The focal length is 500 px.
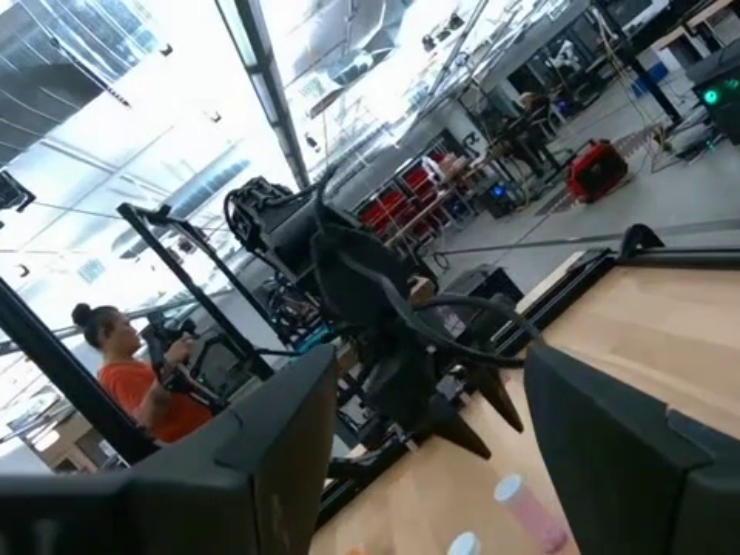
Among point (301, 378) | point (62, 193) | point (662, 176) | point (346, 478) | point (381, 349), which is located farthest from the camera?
point (62, 193)

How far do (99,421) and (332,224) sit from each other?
1.736 feet

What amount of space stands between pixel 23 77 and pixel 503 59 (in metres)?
4.38

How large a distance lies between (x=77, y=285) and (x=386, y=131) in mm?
3417

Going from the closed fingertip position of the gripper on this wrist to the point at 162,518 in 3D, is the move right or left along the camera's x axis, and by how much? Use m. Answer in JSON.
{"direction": "left", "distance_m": 0.032}

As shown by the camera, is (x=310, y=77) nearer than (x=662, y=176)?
No

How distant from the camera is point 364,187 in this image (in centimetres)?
535.1

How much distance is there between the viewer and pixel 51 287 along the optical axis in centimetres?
470.1

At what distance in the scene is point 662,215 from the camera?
3.11 meters

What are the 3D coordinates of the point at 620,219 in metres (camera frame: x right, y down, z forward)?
(1.865, -0.432, 3.605)

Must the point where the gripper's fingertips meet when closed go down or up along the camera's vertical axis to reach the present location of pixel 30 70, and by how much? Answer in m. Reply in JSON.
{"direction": "up", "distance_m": 1.007}

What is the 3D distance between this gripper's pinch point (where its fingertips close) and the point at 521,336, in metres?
0.70

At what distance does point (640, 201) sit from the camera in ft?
11.87

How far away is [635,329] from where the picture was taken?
57.7cm

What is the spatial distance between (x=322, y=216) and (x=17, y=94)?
277.1 centimetres

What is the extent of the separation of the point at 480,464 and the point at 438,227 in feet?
15.86

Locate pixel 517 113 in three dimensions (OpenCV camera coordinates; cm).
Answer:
(158.2, -176.0, 524.5)

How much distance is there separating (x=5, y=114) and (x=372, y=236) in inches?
113.75

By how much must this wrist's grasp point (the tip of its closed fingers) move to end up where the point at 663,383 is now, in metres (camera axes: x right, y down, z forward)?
(0.263, 0.082, 0.350)

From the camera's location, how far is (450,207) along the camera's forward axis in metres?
5.34

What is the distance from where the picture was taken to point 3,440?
465.6cm

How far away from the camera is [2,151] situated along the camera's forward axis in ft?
8.74

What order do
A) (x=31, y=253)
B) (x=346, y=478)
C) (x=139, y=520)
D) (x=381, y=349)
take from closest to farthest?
(x=139, y=520), (x=381, y=349), (x=346, y=478), (x=31, y=253)

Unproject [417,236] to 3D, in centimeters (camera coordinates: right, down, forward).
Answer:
(51.0, -43.9, 531.1)

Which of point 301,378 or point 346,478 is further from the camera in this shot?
point 346,478

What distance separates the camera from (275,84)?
3.95 m

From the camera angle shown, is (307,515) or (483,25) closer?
(307,515)
